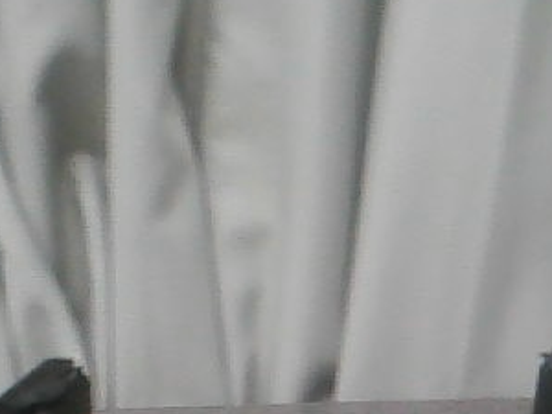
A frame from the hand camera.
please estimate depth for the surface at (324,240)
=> 59.7 cm
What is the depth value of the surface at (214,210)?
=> 60.4 cm
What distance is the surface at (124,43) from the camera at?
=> 54.5 cm
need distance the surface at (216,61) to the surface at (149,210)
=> 10.5 cm
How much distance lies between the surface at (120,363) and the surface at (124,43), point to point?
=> 21.4 cm
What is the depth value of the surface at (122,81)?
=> 55.2 cm
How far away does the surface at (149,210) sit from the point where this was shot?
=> 57.5 cm
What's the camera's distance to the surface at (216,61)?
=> 58.6 cm
